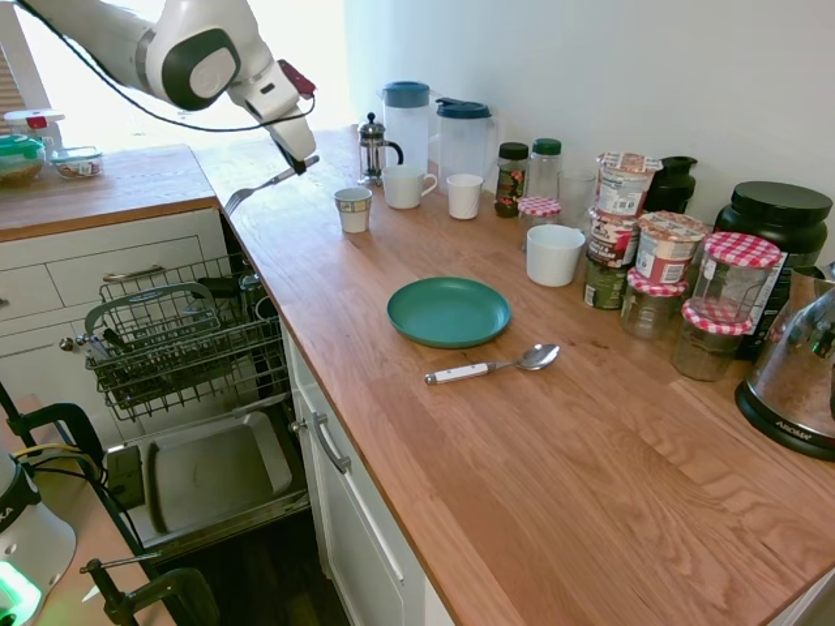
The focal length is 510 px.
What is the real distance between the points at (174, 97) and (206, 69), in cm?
5.2
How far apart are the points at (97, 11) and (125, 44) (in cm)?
4.9
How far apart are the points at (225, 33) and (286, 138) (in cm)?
15.1
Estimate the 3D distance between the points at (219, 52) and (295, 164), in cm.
26.5
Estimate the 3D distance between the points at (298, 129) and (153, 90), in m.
0.190
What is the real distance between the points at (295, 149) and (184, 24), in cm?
20.7
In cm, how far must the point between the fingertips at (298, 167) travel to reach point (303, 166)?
1.6
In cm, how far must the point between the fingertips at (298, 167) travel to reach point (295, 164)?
2.7
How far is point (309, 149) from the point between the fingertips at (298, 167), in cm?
14.6
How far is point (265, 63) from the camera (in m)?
0.707
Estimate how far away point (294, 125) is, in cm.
73.3
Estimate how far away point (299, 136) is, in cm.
74.7
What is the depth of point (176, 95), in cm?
62.1
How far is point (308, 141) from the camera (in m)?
0.762
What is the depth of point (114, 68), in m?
0.646
